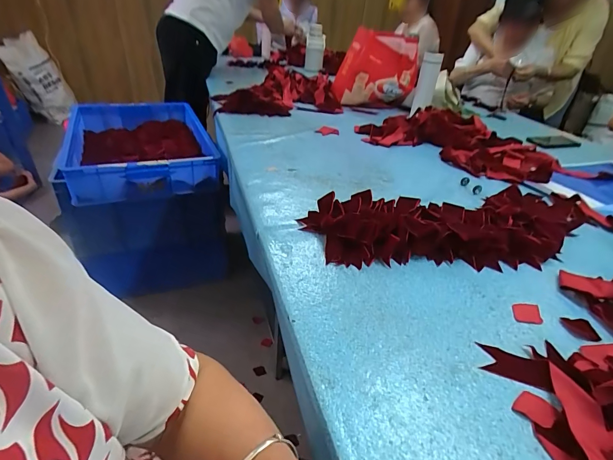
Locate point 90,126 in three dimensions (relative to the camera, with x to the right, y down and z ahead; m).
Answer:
(-0.841, -0.402, 1.346)

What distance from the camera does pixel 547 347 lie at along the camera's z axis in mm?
421

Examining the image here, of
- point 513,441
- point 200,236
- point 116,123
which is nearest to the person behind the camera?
point 513,441

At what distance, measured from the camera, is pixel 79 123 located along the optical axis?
1273 millimetres

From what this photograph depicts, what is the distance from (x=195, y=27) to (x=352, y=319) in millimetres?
1503

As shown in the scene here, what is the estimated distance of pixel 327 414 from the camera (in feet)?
1.094

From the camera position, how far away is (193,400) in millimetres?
290

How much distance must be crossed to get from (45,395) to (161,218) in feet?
3.180

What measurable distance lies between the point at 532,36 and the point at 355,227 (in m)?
1.764

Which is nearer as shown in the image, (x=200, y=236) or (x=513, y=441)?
(x=513, y=441)

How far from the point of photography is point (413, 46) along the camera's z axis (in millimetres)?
1458

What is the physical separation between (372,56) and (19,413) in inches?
52.48

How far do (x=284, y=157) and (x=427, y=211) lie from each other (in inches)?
15.69

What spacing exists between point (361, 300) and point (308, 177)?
409mm

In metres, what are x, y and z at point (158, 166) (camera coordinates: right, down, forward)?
(-0.416, -0.178, 0.977)

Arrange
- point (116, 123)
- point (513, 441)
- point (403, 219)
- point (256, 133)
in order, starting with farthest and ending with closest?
point (116, 123) → point (256, 133) → point (403, 219) → point (513, 441)

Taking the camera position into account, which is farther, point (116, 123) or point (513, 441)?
point (116, 123)

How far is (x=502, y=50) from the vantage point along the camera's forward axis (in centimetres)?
173.0

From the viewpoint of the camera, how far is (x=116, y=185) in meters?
0.949

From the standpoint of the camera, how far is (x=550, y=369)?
1.264 feet

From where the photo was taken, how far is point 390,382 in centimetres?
36.6

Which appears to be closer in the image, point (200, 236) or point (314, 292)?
point (314, 292)

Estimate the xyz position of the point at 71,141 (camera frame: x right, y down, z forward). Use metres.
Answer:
(-0.798, -0.300, 1.178)
